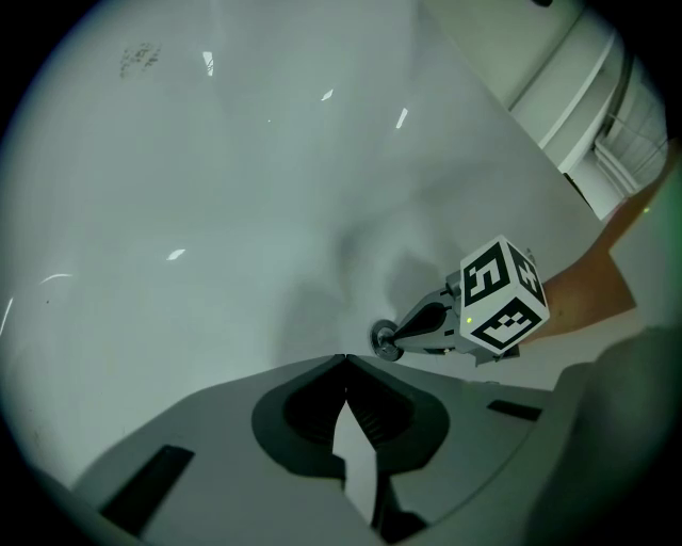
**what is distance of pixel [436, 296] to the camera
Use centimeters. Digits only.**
20.9

